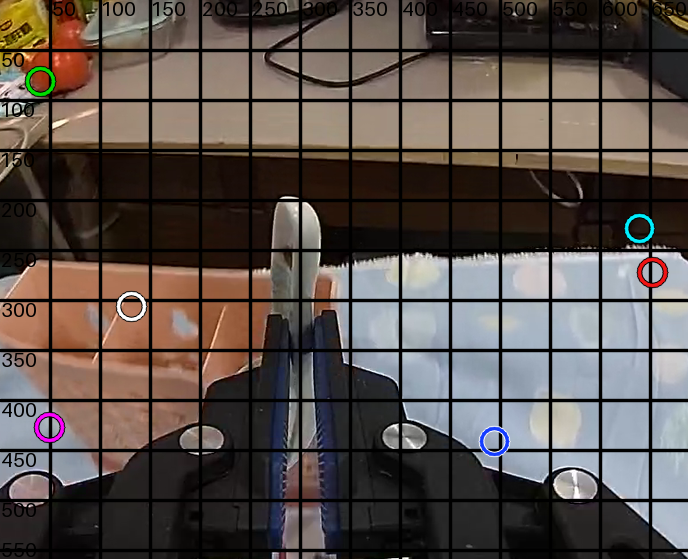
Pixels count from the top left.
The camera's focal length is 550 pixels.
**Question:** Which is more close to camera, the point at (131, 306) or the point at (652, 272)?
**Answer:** the point at (131, 306)

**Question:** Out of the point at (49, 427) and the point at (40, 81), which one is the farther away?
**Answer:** the point at (40, 81)

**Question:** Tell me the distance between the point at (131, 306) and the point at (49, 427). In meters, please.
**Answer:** around 0.160 m

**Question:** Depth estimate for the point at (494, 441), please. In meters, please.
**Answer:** around 0.326 m

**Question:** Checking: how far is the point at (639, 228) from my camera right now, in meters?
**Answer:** around 0.672 m

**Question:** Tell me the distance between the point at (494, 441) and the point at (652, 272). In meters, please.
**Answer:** around 0.223 m

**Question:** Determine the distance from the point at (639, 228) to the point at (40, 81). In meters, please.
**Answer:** around 0.872 m

